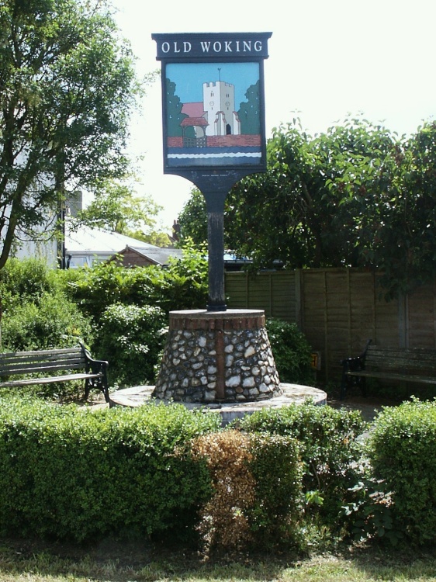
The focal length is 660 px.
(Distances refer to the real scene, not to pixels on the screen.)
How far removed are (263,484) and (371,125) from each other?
882cm

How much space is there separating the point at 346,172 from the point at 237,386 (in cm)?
441

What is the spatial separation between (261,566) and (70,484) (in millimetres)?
1412

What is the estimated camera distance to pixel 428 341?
10523 mm

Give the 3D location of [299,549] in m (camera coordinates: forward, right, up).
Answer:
(4.52, 0.56, -1.76)

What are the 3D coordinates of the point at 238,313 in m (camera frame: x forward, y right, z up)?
(7.75, 0.24, -0.26)

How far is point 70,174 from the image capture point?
32.9 feet

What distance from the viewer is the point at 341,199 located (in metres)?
10.6

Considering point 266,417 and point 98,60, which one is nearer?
point 266,417

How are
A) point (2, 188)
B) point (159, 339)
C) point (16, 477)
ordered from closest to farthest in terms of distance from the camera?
point (16, 477) < point (2, 188) < point (159, 339)

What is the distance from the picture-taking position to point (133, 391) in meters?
8.63

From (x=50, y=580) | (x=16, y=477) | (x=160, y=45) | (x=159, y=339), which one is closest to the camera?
(x=50, y=580)

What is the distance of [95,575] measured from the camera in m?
4.17

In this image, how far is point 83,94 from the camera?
992 centimetres

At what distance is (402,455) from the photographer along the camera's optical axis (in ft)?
15.1

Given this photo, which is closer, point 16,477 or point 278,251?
point 16,477

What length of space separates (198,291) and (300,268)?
227cm

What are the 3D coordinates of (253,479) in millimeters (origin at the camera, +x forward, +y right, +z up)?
(4559, 243, -1294)

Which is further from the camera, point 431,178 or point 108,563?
point 431,178

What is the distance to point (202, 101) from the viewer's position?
814 cm

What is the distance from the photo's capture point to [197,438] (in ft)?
15.4

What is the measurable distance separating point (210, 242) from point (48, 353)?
11.5 ft

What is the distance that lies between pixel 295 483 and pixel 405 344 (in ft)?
22.5
